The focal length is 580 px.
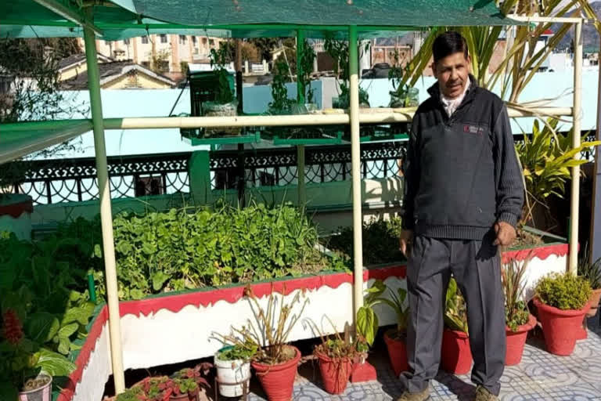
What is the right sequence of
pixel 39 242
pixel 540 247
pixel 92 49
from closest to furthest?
pixel 92 49
pixel 39 242
pixel 540 247

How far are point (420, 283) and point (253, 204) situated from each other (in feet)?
4.64

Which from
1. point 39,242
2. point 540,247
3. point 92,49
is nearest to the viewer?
point 92,49

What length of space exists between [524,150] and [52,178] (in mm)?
4171

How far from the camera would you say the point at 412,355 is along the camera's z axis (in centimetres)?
334

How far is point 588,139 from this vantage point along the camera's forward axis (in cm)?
658

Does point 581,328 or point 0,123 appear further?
point 581,328

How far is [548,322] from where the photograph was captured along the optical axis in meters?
3.91

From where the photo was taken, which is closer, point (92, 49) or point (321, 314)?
point (92, 49)

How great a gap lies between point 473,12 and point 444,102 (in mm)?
654

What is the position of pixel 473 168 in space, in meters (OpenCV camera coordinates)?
(0.93, -0.17, 3.10)

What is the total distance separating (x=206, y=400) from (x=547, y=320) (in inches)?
91.5

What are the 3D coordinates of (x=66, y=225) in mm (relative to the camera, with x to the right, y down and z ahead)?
(-1594, 168, 3926)

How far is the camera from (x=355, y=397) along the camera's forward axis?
3.51m

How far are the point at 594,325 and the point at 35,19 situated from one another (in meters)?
4.34

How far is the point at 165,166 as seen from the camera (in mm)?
5719

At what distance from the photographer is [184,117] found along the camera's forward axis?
323 centimetres

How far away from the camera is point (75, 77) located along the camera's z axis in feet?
18.9

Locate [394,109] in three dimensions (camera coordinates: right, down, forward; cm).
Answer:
(63, -62, 390)

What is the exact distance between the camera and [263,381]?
338cm

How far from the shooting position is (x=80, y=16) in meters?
2.44

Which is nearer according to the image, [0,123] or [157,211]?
[0,123]

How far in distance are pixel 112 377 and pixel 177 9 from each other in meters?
2.23
